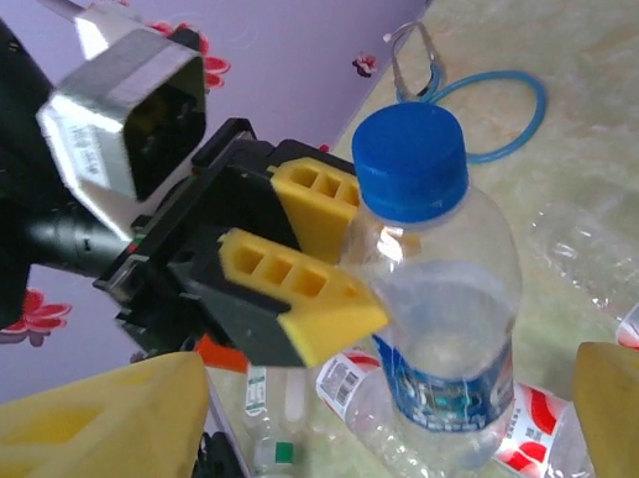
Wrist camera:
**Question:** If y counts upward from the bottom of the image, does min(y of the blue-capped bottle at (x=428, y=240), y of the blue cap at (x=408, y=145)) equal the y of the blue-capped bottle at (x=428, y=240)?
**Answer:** yes

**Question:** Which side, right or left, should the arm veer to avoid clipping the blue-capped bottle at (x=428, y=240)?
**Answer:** left

